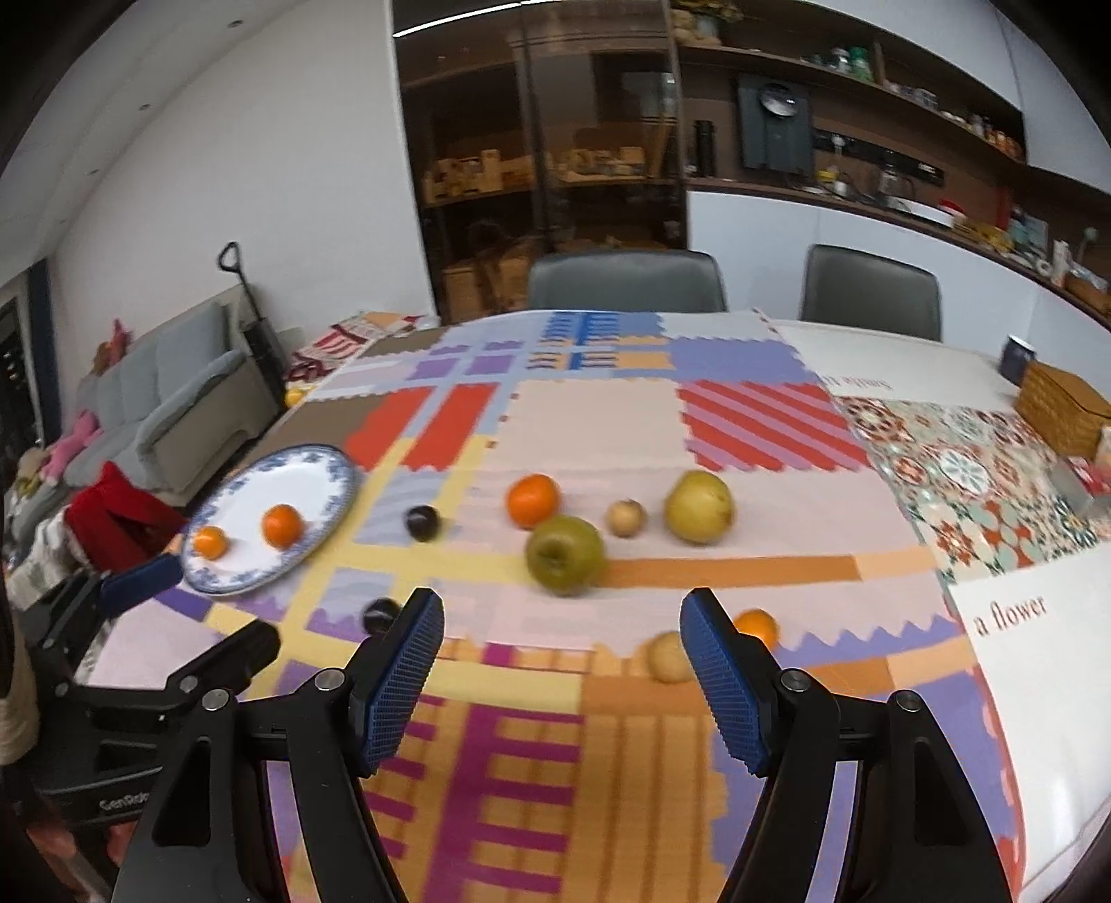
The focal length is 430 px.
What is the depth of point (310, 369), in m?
1.281
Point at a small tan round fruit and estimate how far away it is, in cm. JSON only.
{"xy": [669, 666], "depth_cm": 20.5}
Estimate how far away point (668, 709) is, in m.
0.201
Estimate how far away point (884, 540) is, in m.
0.263
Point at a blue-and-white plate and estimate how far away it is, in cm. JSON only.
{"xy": [310, 478], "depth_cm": 39.3}
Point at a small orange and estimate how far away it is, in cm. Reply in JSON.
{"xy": [534, 496], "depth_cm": 30.1}
